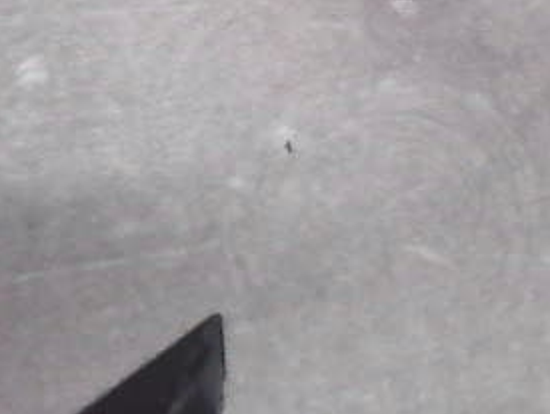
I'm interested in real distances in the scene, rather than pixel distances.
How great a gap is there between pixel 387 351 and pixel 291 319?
0.104 ft

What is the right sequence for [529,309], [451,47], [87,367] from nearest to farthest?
1. [87,367]
2. [529,309]
3. [451,47]

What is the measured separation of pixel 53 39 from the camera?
29.5 centimetres

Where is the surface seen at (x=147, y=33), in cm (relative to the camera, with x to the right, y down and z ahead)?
(-4.1, -5.6, 30.1)

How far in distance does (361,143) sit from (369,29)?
0.043 m

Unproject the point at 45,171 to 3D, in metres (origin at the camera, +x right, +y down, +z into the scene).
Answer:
(-0.067, -0.011, 0.283)

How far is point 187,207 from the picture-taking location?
0.287m

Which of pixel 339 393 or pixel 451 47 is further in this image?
pixel 451 47

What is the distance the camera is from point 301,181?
0.295 m

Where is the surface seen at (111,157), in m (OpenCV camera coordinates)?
(-0.049, -0.016, 0.287)

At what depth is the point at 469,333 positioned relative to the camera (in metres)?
0.290

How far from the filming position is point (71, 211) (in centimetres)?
28.1

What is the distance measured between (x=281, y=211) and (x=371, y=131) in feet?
0.138

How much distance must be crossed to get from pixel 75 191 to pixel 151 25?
0.197 feet

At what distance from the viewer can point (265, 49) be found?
1.004ft

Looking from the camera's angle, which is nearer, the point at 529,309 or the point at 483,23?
the point at 529,309

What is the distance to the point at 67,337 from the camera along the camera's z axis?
271mm

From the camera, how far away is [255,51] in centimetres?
30.5

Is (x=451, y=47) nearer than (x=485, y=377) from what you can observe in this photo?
No

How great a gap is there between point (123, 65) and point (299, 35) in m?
0.059

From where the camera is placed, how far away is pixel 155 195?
287 mm

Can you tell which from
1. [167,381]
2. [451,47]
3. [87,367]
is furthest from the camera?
[451,47]
